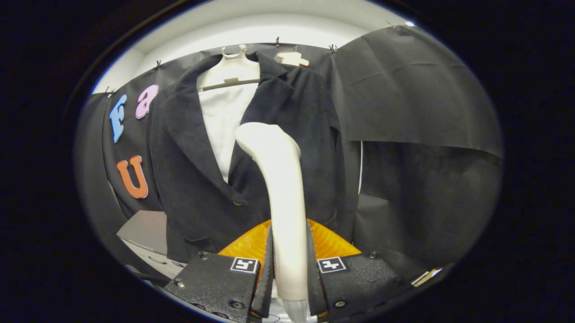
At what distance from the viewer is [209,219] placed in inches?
8.01

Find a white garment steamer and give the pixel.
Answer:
(283, 188)

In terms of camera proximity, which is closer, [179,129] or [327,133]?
[179,129]

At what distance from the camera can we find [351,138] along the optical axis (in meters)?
0.76

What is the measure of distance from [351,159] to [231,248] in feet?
2.78

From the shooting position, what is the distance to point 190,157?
16.7cm

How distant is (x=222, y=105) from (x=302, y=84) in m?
0.16

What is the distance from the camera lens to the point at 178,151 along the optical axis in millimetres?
183

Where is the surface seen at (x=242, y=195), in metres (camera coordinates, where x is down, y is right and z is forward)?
(0.058, -0.077, 0.213)

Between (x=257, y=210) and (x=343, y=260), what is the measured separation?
0.19m

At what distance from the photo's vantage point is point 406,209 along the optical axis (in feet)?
1.77

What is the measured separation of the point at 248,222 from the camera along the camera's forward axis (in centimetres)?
22.2

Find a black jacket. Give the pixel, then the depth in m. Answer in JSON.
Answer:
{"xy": [193, 179], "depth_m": 0.192}

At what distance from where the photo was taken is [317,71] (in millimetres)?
734

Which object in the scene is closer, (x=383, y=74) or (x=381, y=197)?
(x=383, y=74)

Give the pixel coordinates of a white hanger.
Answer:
(231,67)

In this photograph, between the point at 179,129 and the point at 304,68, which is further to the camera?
the point at 304,68

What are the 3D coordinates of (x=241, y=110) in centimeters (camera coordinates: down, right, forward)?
(-10.0, -8.2, 21.4)

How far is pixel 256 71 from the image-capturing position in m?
0.22

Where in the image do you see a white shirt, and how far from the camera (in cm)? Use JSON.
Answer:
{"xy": [224, 121], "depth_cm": 21.2}

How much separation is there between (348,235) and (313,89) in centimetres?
102.4
